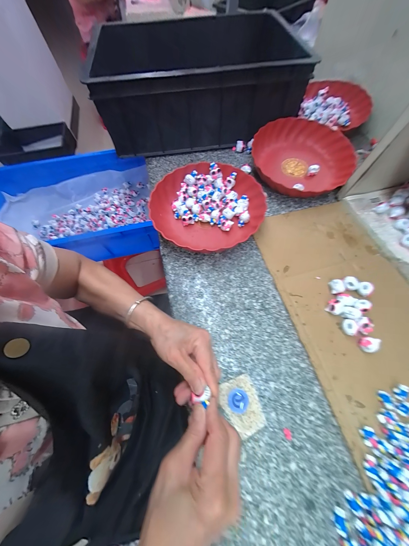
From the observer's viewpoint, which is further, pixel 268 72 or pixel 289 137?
pixel 289 137

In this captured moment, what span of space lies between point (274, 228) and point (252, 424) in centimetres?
36.4

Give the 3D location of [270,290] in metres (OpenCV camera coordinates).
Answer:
(0.128, 0.034, 0.367)

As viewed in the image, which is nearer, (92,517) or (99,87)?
(92,517)

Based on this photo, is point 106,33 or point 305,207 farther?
point 106,33

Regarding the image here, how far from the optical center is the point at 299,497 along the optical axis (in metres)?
0.24

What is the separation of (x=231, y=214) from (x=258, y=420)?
38.0cm

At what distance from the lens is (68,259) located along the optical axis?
310 millimetres

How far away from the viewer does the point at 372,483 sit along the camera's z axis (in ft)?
0.79

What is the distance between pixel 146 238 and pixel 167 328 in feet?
1.46

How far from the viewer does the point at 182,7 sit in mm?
1457

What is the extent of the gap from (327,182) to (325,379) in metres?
0.45

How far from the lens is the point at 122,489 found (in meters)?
0.31

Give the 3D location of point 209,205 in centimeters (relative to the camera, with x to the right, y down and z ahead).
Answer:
(1.1, -15.9, 44.2)

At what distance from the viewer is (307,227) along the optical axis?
41.6 cm

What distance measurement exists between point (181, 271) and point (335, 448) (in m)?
0.36

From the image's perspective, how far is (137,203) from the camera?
0.79m

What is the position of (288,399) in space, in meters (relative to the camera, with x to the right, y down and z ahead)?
(0.130, 0.195, 0.291)

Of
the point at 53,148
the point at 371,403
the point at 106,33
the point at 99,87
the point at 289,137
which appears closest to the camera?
the point at 371,403

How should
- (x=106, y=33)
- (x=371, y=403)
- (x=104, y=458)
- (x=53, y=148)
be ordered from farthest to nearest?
(x=53, y=148) > (x=106, y=33) > (x=371, y=403) > (x=104, y=458)

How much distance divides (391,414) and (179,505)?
0.31 meters

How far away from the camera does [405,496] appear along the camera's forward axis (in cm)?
22.1

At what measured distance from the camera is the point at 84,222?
29.57 inches
